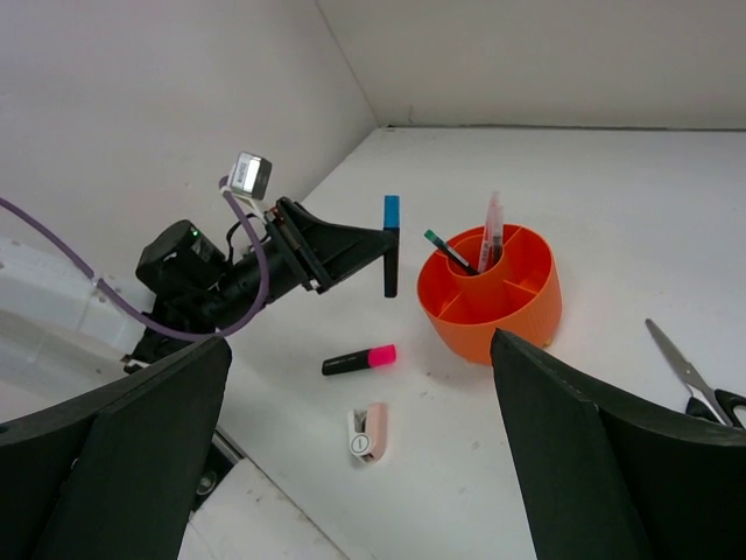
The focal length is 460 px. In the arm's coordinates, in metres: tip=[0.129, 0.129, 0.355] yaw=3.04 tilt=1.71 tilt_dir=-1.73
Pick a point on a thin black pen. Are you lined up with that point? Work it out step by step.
Thin black pen: at (449, 251)
Where the gripper would land if lowered straight down: below the image
Offset right in the image ≈ 0.000 m
Offset up in the image ≈ 0.290 m
Image right, in the arm's axes = (cos(yaw), sin(yaw)) = (cos(3.04), sin(3.04)) = (-0.995, 0.101)
Image up, in the arm's axes = (-sin(yaw), cos(yaw)) = (-0.101, -0.995)
Move = offset right × image right + offset up × image up = 0.000 × (-0.995, 0.101) + 0.290 × (-0.101, -0.995) = (-0.029, -0.289) m
Goal = tip + move = (0.129, 0.129) + (-0.029, -0.289) = (0.100, -0.160) m
Length of the move = √((-0.029)² + (-0.289)²) = 0.290 m
Lined up (within 0.02 m)? 0.290 ≥ 0.02, so no
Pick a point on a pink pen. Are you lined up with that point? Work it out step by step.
Pink pen: at (490, 233)
Where the gripper would land if lowered straight down: below the image
Offset right in the image ≈ 0.045 m
Offset up in the image ≈ 0.288 m
Image right, in the arm's axes = (cos(yaw), sin(yaw)) = (cos(3.04), sin(3.04)) = (-0.995, 0.101)
Image up, in the arm's axes = (-sin(yaw), cos(yaw)) = (-0.101, -0.995)
Move = offset right × image right + offset up × image up = 0.045 × (-0.995, 0.101) + 0.288 × (-0.101, -0.995) = (-0.074, -0.282) m
Goal = tip + move = (0.129, 0.129) + (-0.074, -0.282) = (0.055, -0.153) m
Length of the move = √((-0.074)² + (-0.282)²) = 0.292 m
Lined up (within 0.02 m)? 0.292 ≥ 0.02, so no
